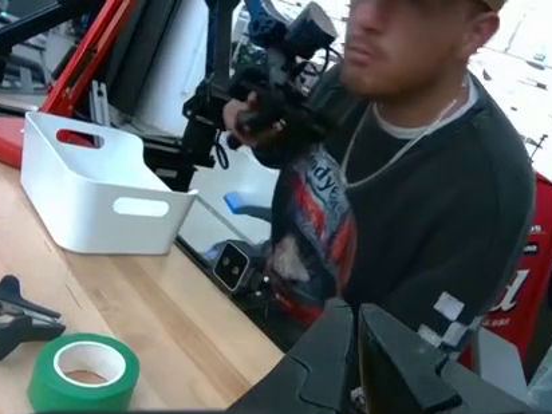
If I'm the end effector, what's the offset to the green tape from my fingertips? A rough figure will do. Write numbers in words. Left by seven inches / down by four inches / forward by six inches.
